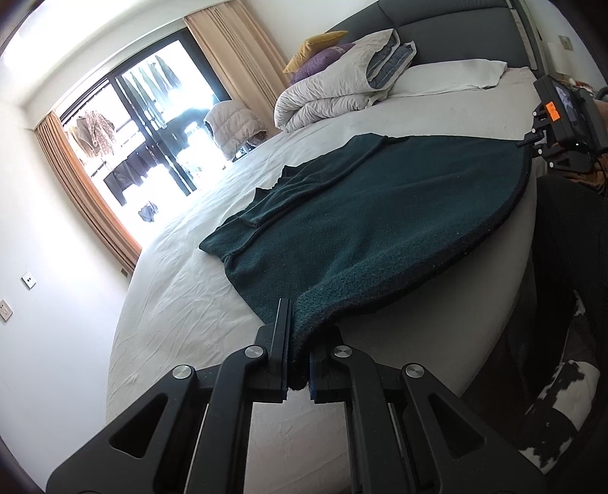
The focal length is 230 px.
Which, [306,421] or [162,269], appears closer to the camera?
[306,421]

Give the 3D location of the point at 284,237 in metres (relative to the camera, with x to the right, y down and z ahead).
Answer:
(-0.021, -0.010, 0.384)

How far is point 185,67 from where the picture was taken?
2.15 meters

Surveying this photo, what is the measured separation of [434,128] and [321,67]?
104.6 cm

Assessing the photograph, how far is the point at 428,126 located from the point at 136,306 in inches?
36.46

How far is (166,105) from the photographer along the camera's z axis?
2374 millimetres

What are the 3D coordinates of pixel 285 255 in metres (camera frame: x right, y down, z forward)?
(-0.018, 0.017, 0.346)

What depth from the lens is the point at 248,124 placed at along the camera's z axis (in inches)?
86.26

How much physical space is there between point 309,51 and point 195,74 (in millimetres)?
1917

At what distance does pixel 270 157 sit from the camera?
1107 millimetres

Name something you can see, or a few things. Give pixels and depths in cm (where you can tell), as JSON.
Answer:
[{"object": "dark green knitted garment", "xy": [380, 228], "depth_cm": 28.7}, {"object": "window", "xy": [144, 122]}, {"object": "yellow cushion", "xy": [315, 46], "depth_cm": 113.1}, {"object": "rolled grey-white duvet", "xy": [334, 84], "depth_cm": 106.4}, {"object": "white-sheeted bed", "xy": [182, 304], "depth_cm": 38.8}]

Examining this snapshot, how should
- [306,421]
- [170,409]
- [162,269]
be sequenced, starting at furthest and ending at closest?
[162,269] > [306,421] > [170,409]

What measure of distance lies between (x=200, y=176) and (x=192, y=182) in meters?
1.03

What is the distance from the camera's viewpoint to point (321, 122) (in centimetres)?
126.7

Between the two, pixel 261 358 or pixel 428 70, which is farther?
pixel 428 70

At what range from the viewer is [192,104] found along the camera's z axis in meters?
2.64

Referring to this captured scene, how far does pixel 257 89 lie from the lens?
2.21 metres

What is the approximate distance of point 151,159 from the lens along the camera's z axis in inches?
115.09
